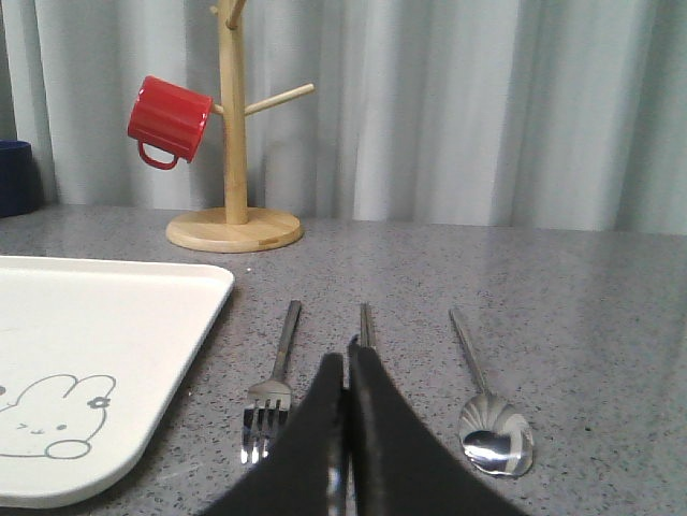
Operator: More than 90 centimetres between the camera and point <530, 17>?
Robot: nope
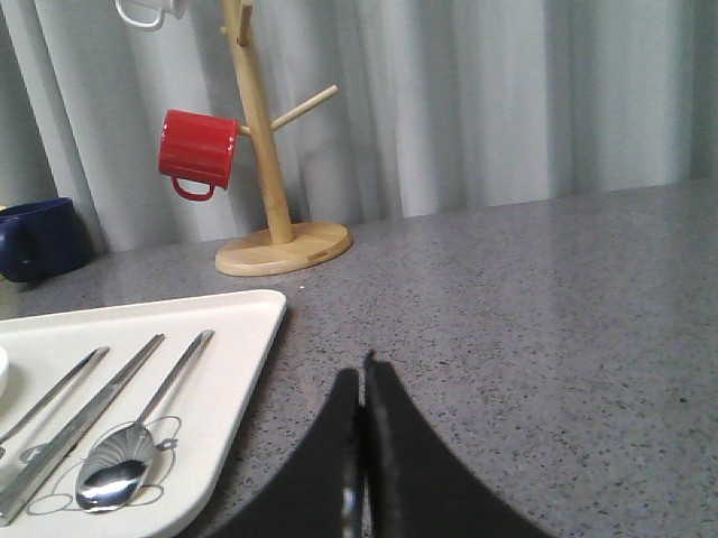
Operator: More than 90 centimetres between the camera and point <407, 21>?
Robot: nope
